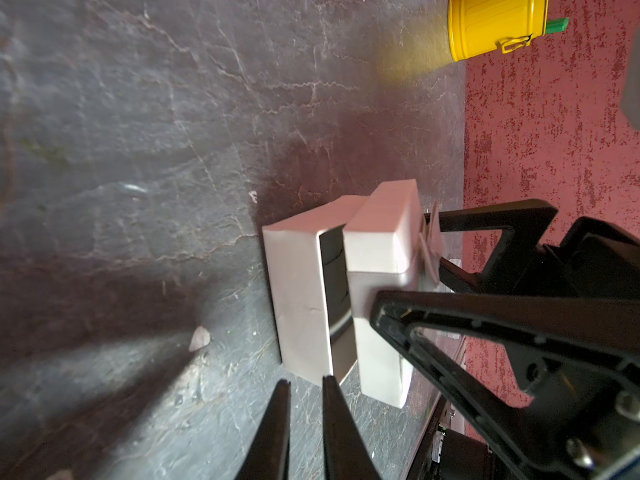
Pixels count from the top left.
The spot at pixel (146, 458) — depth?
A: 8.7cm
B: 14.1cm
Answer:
A
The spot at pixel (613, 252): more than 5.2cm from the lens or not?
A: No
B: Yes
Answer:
B
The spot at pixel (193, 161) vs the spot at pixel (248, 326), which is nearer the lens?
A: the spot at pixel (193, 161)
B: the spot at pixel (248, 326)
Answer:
A
